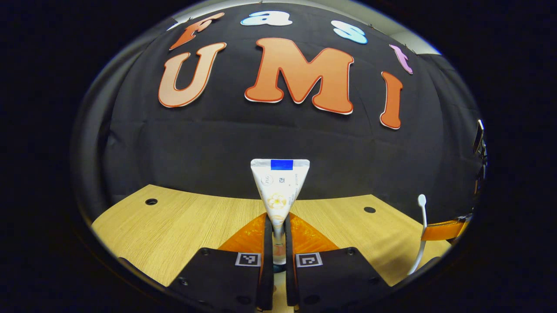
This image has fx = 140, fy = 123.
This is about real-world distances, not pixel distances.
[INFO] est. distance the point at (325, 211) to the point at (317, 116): 365 millimetres
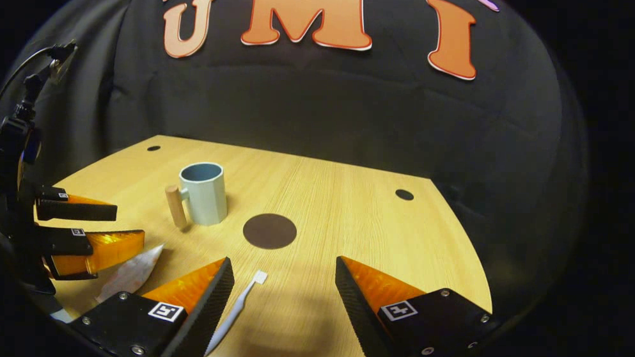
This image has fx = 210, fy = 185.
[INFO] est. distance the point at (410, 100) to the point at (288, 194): 416 millimetres
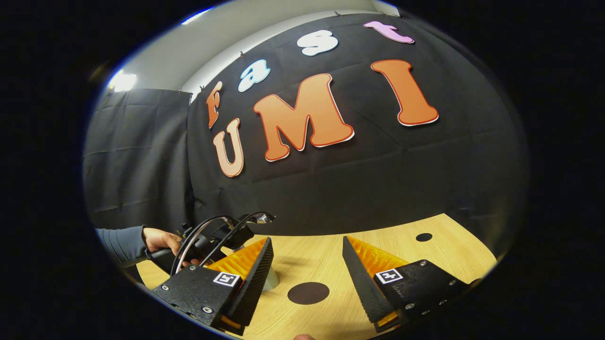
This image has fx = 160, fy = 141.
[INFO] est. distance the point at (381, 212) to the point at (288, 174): 376 millimetres
